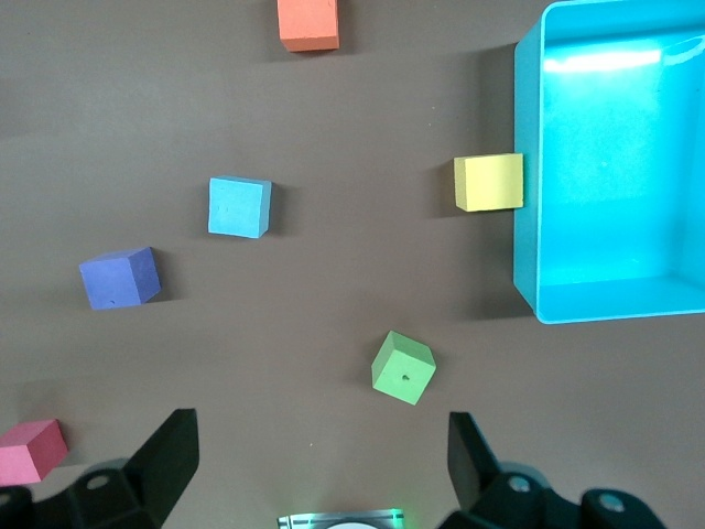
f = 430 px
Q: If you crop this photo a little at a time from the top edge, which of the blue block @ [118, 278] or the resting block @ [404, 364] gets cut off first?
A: the blue block
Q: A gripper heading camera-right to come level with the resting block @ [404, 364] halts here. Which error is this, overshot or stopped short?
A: stopped short
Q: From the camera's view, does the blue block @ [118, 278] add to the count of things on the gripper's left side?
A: yes
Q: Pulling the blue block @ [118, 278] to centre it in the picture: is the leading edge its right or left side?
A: right
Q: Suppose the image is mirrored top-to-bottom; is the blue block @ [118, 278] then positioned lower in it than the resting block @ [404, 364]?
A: yes
